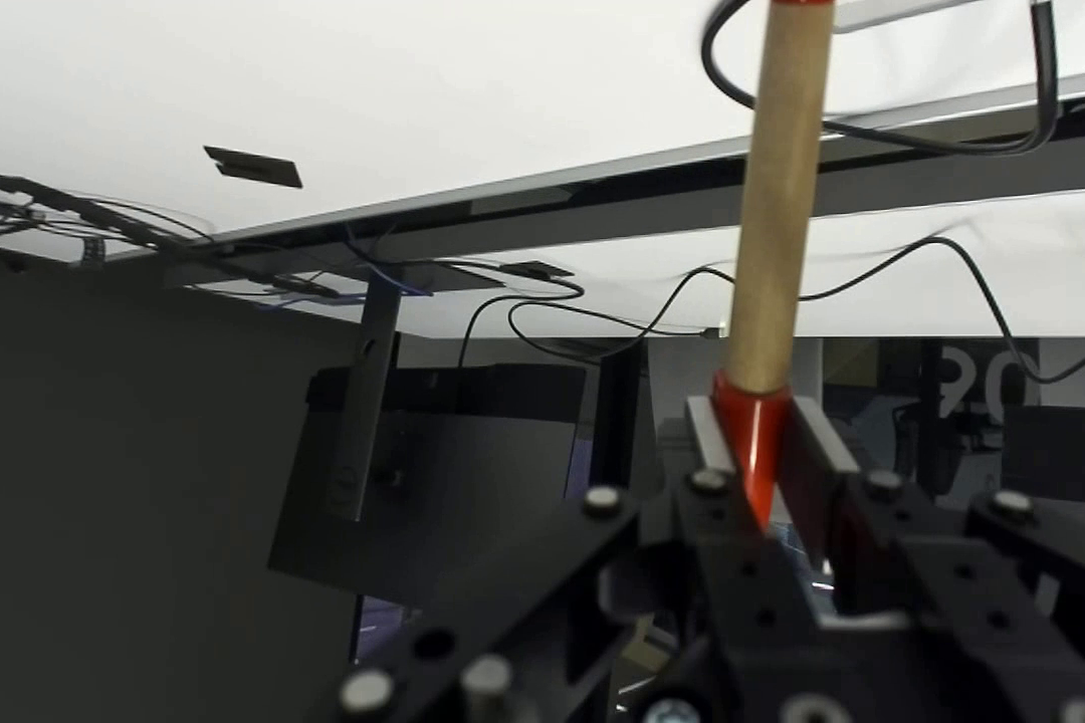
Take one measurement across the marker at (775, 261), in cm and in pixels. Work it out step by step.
Physical size ≈ 1.4 cm
Endpoints: (737, 256), (803, 265)
Apparent size = √((803 - 737)² + (265 - 256)²) = 67 px
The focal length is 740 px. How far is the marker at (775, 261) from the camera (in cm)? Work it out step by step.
Distance from the camera = focal length × physical size / apparent size = 740 × 1.4 / 67 = 15.5 cm
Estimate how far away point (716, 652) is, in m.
0.088
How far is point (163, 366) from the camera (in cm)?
147.7
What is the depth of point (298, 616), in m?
1.753
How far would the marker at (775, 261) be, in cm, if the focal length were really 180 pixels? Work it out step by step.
Distance from the camera = focal length × physical size / apparent size = 180 × 1.4 / 67 = 3.8 cm
